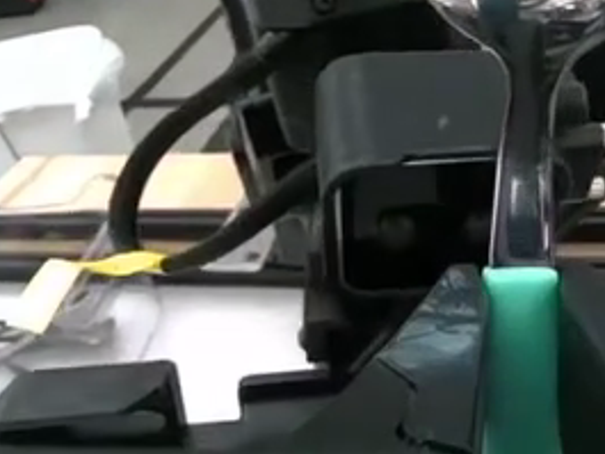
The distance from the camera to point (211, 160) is 71.4 centimeters.
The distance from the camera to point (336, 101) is 15.5 centimeters.
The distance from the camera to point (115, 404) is 15.1 centimeters.
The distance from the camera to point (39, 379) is 16.2 centimeters.
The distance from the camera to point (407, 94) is 15.0 centimeters.
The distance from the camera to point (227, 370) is 51.6 centimeters.
